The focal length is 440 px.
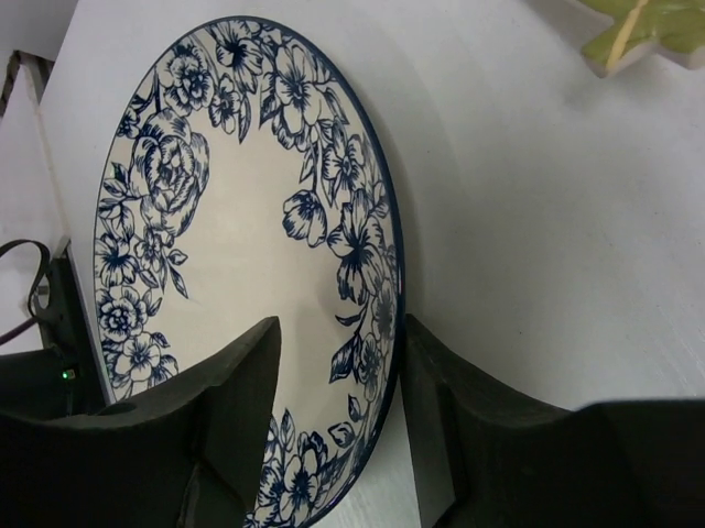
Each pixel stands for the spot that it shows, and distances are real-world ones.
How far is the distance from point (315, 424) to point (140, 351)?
0.442 feet

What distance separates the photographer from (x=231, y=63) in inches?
7.10

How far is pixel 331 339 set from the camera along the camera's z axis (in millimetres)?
165

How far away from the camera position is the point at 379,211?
139 millimetres

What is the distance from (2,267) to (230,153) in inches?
16.13

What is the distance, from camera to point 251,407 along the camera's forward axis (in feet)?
0.348

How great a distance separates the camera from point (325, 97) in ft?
0.489

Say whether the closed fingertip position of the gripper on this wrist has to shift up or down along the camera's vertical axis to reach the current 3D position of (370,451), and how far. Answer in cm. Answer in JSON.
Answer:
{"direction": "down", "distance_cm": 3.9}

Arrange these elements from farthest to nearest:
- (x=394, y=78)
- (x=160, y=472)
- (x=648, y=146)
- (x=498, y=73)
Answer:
(x=394, y=78) > (x=498, y=73) > (x=648, y=146) > (x=160, y=472)

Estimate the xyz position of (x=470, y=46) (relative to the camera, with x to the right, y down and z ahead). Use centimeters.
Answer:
(3.6, -6.8, 13.4)

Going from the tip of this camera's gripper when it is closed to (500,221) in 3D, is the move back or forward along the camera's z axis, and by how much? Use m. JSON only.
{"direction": "back", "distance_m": 0.020}

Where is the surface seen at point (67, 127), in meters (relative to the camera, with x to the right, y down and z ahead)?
(-0.231, -0.113, 0.346)

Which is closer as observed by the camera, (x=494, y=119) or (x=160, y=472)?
(x=160, y=472)

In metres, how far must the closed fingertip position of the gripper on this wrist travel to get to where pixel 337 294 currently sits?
0.015

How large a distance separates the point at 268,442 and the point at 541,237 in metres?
0.138

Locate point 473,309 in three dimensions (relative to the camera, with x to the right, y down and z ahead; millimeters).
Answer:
(37, 13, 136)

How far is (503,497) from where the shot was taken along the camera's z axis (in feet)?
0.175

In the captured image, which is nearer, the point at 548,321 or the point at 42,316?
the point at 548,321

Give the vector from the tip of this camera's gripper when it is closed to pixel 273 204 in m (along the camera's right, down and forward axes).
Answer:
(-0.029, -0.046, 0.033)

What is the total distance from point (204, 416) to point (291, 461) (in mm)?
113

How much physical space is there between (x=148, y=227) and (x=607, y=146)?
0.739ft

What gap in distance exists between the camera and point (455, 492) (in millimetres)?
65

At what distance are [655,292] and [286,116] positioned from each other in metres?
0.135

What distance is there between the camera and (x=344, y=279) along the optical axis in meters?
0.158

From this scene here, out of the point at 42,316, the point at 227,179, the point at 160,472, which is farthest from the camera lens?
the point at 42,316

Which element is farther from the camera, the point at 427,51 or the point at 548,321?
the point at 427,51

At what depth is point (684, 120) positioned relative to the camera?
102 mm
